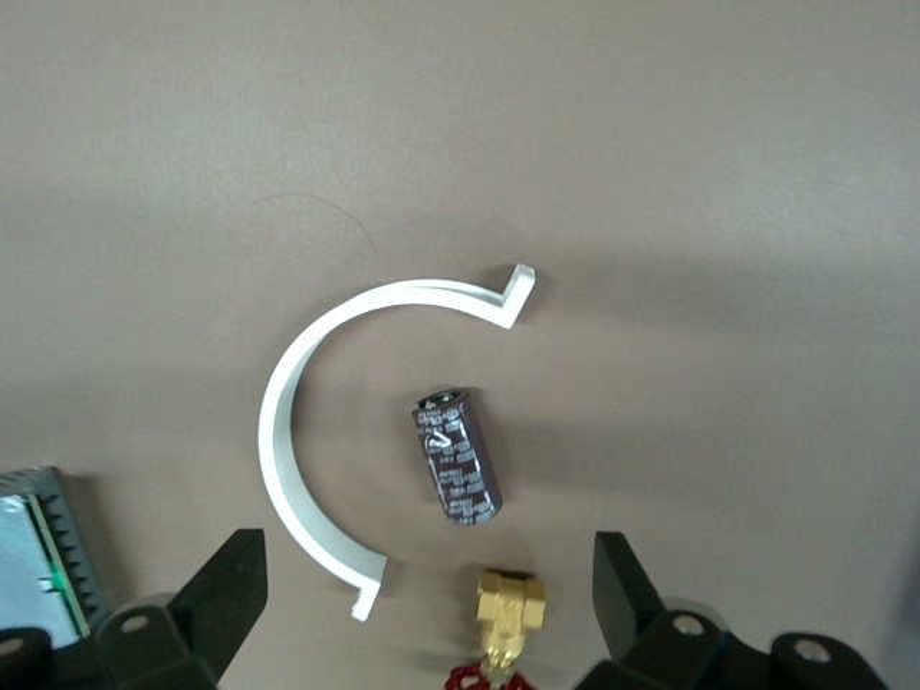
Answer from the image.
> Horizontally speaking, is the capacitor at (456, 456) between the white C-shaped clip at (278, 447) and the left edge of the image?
no
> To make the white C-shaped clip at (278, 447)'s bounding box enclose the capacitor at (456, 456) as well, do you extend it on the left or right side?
right
